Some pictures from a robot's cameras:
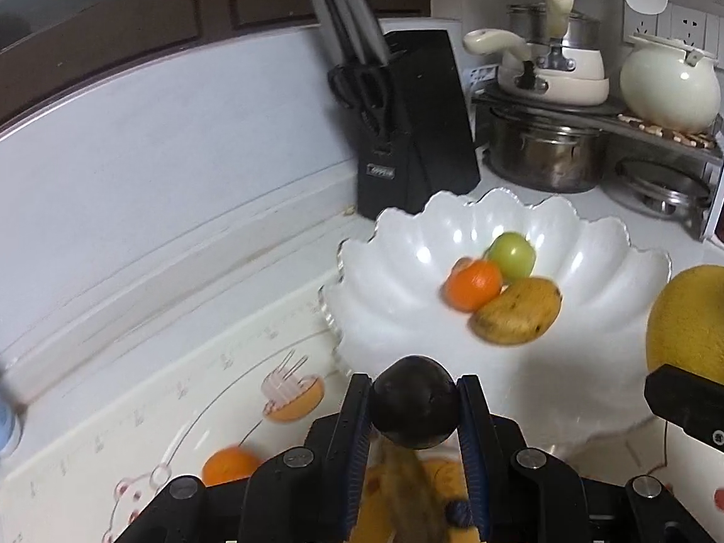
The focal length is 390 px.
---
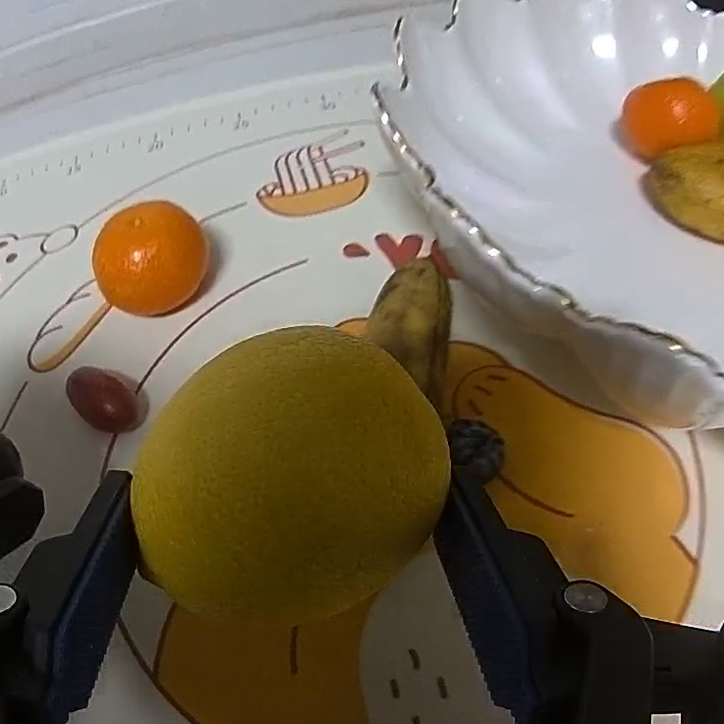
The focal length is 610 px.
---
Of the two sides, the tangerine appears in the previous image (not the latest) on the right.
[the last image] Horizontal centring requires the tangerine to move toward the right.
